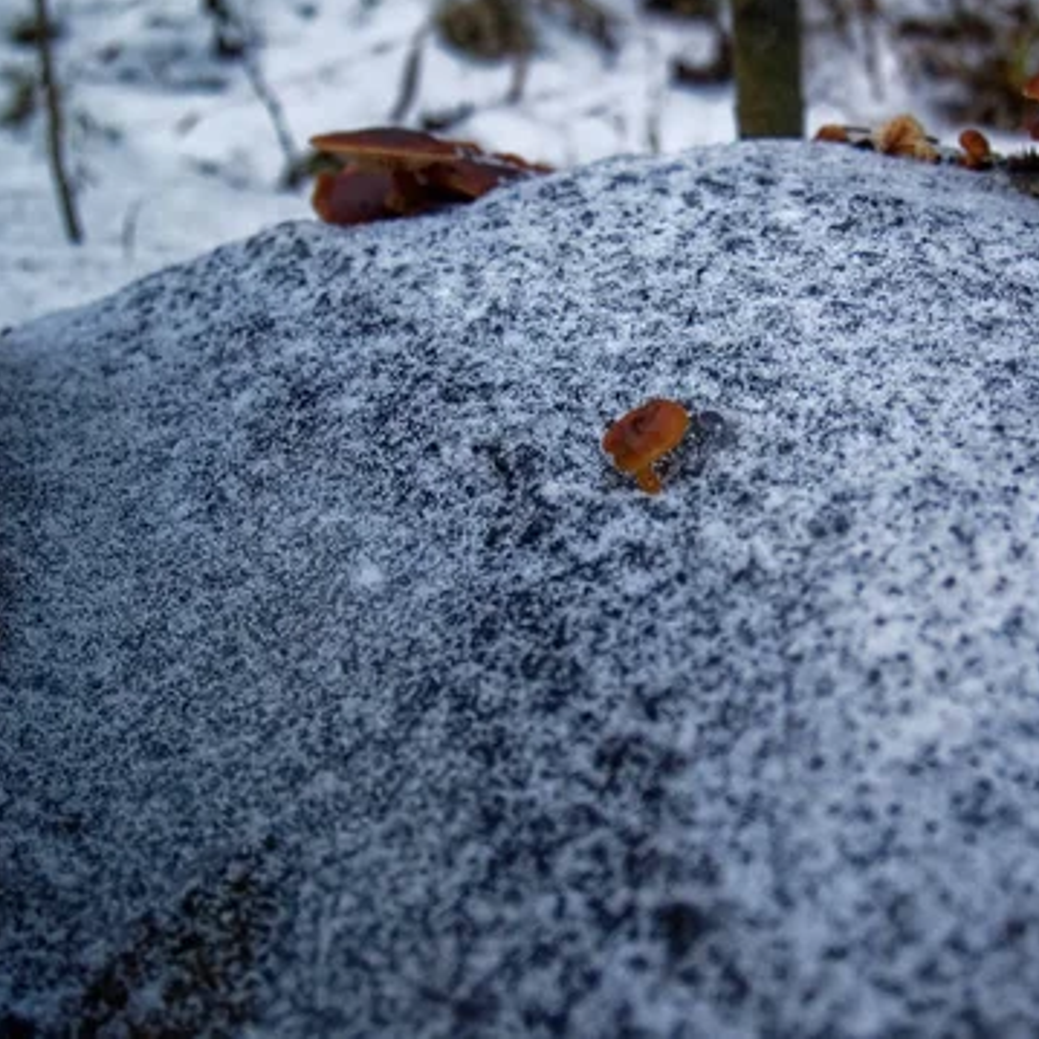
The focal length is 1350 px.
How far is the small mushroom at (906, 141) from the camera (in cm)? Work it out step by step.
Edge pixels: (872, 134), (938, 146)
True size: about 2.1 cm
Apparent size = sqrt((938 - 872)^2 + (146 - 134)^2) = 67 px
Distance from the camera = focal length * true size / apparent size = 1350 * 2.1 / 67 = 42.3 cm
